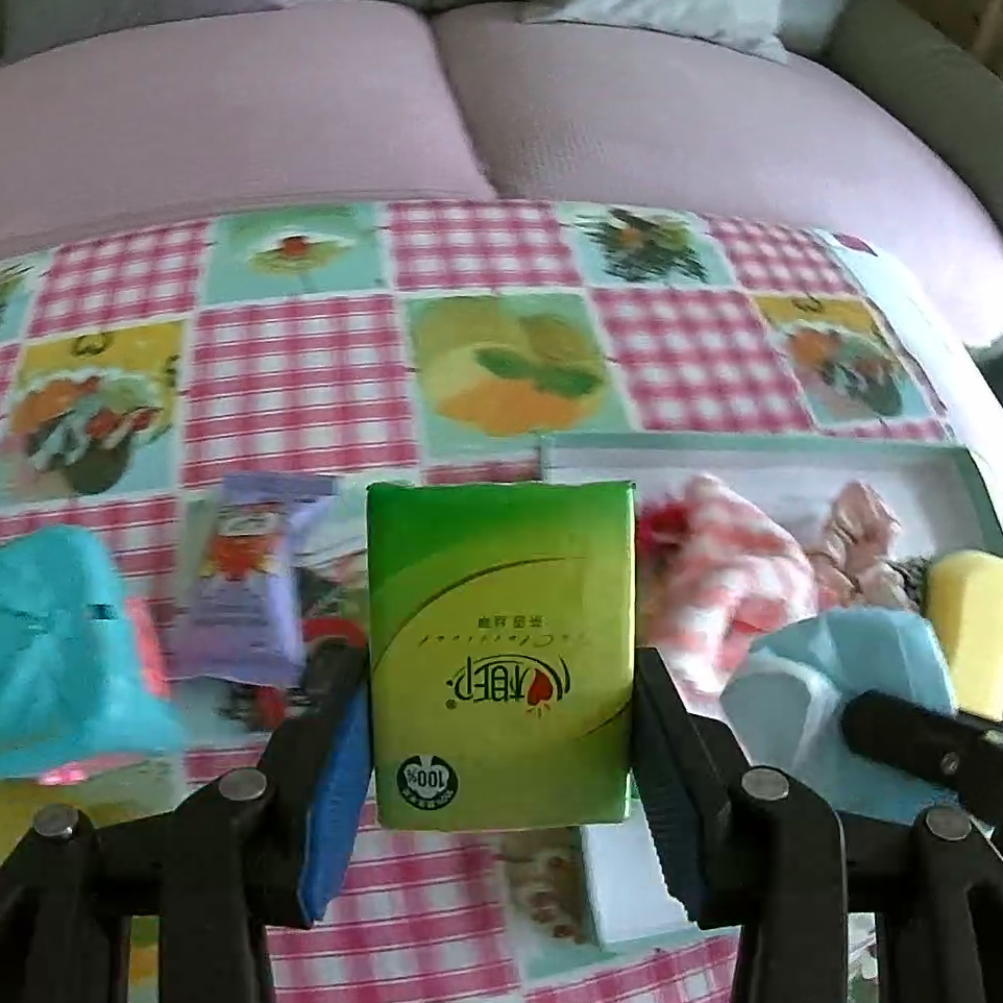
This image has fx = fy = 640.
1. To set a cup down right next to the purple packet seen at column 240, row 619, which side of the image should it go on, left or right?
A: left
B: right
A
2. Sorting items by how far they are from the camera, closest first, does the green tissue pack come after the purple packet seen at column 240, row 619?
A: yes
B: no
B
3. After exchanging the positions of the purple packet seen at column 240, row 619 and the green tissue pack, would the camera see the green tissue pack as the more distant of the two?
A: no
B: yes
B
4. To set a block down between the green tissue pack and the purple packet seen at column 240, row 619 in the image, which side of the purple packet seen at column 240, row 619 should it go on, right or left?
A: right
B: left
A
